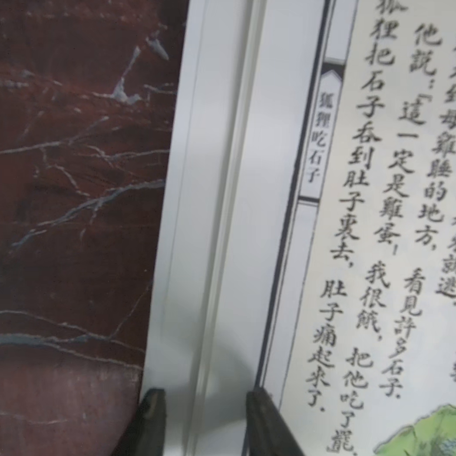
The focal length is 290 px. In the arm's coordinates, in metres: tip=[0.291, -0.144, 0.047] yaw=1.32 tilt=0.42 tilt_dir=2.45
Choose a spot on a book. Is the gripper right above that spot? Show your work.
Book: at (412, 285)
Where the gripper would land: (194, 365)
Offset right in the image ≈ 0.070 m
Offset up in the image ≈ 0.034 m
Image right, in the arm's axes = (cos(yaw), sin(yaw)) = (cos(1.32), sin(1.32)) = (0.248, 0.969)
Image up, in the arm's axes = (-sin(yaw), cos(yaw)) = (-0.969, 0.248)
Move = offset right * image right + offset up * image up = 0.070 * (0.248, 0.969) + 0.034 * (-0.969, 0.248) = (-0.016, 0.076) m
Target = tip + move = (0.291, -0.144) + (-0.016, 0.076) = (0.275, -0.068) m
Length of the move = sqrt((-0.016)^2 + 0.076^2) = 0.078 m
Lined up (within 0.02 m)? 0.078 >= 0.02, so no
